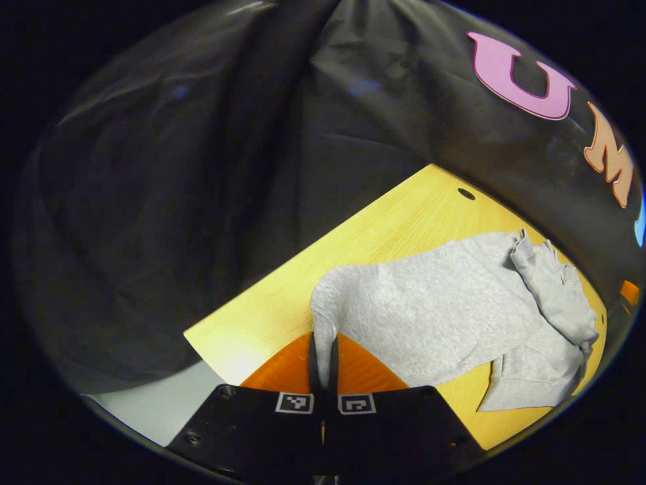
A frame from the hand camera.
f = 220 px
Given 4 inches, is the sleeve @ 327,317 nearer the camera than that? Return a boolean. False
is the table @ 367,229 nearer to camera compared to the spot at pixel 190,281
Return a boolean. True
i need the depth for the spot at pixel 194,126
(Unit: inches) 10.3 inches
